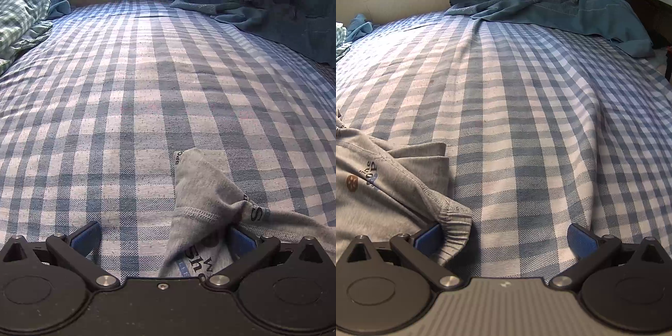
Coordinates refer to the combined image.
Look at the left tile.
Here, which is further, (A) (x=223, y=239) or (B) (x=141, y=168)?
(B) (x=141, y=168)

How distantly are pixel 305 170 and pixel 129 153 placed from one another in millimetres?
216

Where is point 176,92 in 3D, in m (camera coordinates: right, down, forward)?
(0.012, -0.101, 0.247)

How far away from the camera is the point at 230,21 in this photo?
1.660 feet

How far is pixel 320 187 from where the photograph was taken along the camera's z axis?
194 mm

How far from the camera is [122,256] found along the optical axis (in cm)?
13.6

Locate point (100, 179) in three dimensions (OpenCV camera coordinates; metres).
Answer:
(-0.062, 0.010, 0.171)

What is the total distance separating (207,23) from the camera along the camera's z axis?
483 mm

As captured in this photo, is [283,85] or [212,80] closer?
[212,80]

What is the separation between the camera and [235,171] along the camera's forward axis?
0.19m

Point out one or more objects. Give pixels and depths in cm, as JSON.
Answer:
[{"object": "bed", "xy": [122, 116], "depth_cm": 21.5}]

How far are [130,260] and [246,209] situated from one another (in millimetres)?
99

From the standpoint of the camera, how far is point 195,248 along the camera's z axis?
0.13 metres

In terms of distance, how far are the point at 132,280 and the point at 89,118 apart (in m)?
0.20

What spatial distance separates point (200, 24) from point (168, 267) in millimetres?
621

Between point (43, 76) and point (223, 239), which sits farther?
point (43, 76)

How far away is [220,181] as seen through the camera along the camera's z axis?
0.462ft

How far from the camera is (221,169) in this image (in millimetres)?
189
